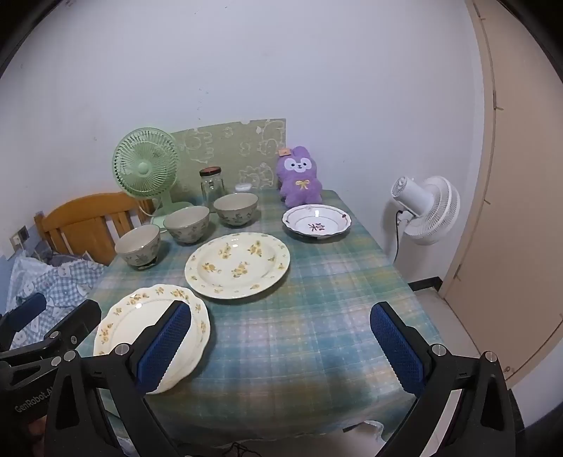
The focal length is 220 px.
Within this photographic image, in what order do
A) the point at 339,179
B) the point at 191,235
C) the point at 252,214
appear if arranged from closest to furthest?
the point at 191,235
the point at 252,214
the point at 339,179

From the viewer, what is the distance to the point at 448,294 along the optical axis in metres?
1.07

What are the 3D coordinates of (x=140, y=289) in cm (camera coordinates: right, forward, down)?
(-25.8, 33.6, 9.0)

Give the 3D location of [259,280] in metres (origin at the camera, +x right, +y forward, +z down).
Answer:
(-0.035, 0.358, 0.066)

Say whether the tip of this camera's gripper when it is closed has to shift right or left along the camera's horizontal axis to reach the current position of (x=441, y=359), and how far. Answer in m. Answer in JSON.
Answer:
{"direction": "right", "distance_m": 0.060}

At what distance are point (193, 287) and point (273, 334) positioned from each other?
0.16 m

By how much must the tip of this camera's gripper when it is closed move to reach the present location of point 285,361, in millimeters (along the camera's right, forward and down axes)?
(6, 133, 128)

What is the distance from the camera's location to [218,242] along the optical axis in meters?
0.47

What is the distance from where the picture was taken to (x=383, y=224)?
92.6cm

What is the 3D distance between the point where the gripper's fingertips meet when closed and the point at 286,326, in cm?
20.8

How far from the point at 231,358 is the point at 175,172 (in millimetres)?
503

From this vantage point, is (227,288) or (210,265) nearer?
(227,288)

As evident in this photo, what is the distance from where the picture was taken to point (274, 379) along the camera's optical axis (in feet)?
0.78

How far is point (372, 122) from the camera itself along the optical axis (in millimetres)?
679

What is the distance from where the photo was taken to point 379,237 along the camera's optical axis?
966 millimetres

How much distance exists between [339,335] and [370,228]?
74.5 centimetres

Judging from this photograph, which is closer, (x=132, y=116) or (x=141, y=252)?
(x=141, y=252)

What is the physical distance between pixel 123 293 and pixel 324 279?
1.399 ft

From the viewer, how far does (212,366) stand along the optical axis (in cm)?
25.4

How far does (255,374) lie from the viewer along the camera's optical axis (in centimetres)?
24.7

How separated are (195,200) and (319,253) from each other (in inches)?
21.43

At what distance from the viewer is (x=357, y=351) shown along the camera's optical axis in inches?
10.37

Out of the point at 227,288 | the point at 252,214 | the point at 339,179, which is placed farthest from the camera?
the point at 339,179

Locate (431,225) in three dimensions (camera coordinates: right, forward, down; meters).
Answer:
(0.529, 0.620, -0.053)

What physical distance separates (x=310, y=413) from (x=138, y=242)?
51.6 centimetres

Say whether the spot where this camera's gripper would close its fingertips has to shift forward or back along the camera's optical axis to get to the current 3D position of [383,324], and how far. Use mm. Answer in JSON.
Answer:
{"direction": "back", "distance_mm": 38}

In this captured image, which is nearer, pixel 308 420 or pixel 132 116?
pixel 308 420
